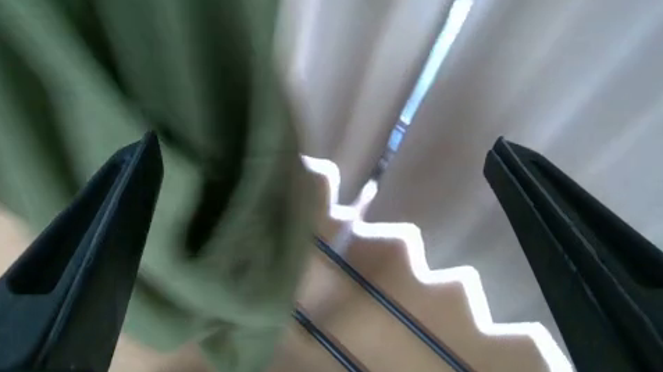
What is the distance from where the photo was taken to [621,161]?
64.9 cm

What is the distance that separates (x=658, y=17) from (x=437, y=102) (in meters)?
0.311

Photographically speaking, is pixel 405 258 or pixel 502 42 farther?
pixel 405 258

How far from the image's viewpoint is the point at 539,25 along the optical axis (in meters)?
0.564

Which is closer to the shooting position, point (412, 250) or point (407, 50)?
point (407, 50)

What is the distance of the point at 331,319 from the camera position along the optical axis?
97.4 centimetres

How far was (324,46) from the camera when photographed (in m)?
0.789

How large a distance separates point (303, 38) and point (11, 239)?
2.590 ft

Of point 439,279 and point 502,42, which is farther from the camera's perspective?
point 439,279

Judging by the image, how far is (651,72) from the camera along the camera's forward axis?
540mm

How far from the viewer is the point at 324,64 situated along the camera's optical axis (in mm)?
817

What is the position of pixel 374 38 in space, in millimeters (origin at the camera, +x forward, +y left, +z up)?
(699, -66, 230)

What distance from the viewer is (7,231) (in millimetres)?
961

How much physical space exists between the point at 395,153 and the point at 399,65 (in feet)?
0.736

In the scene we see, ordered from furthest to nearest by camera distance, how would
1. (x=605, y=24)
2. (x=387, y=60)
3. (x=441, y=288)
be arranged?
(x=441, y=288) > (x=387, y=60) > (x=605, y=24)

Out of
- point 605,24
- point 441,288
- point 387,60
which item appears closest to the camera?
point 605,24

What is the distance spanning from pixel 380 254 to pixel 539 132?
0.479m

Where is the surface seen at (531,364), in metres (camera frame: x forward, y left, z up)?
(0.999, -0.422, -0.379)

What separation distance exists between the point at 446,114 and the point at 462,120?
0.026 meters

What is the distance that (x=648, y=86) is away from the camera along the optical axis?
55.2 centimetres

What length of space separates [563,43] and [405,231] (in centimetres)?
60.5

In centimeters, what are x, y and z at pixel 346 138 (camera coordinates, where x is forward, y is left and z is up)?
(95.4, -3.0, 10.2)

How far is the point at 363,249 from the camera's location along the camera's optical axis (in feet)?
3.460
